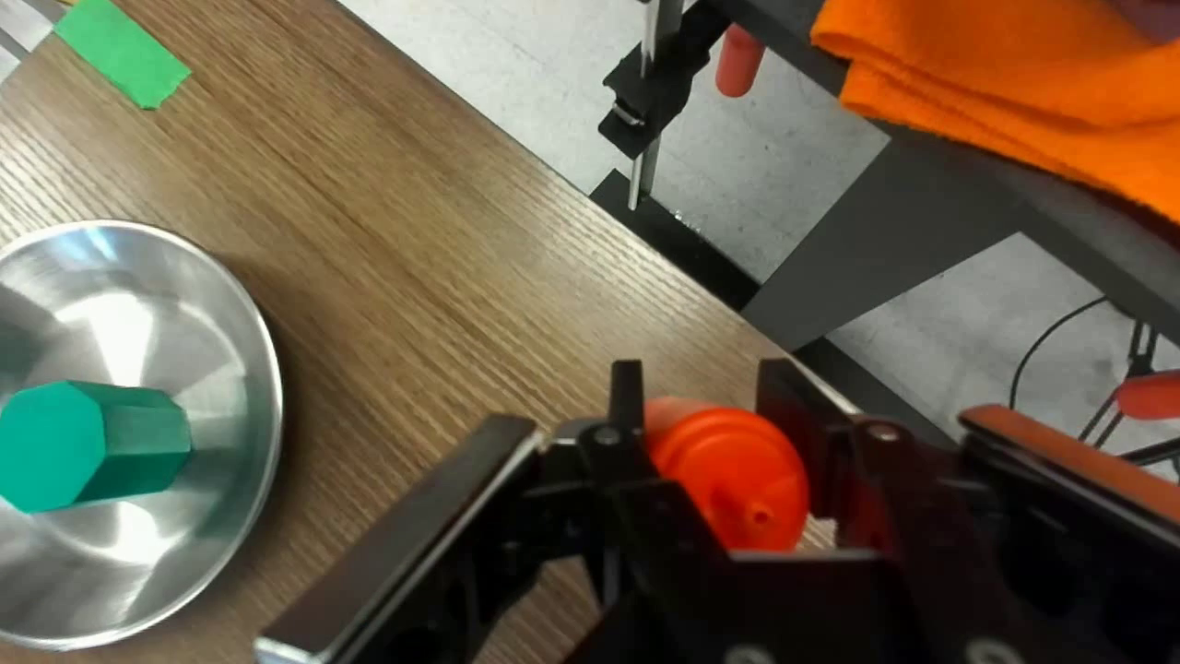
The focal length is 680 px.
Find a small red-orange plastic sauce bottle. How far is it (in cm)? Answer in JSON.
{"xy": [737, 470], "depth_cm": 13.3}
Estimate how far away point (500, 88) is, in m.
1.012
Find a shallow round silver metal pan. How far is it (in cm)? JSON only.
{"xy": [231, 369], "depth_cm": 24.8}
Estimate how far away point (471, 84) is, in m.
1.016
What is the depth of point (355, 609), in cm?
8.5
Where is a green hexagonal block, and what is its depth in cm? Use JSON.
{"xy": [55, 452], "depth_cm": 20.4}
